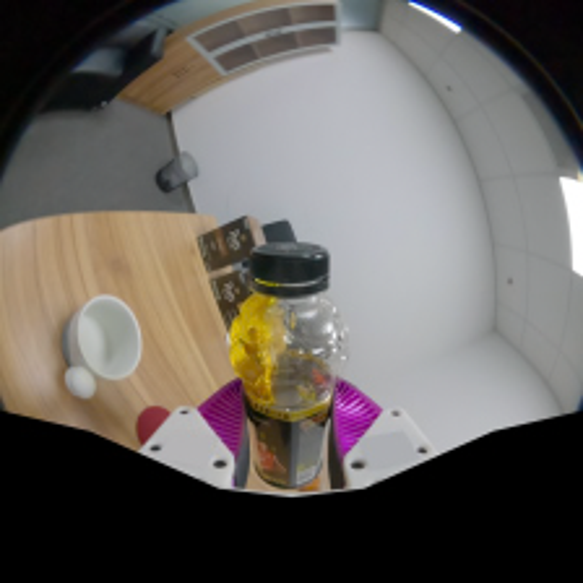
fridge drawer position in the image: Fridge drawer not found.
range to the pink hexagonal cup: Pink hexagonal cup not visible.
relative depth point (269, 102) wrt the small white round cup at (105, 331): 1.2 metres.
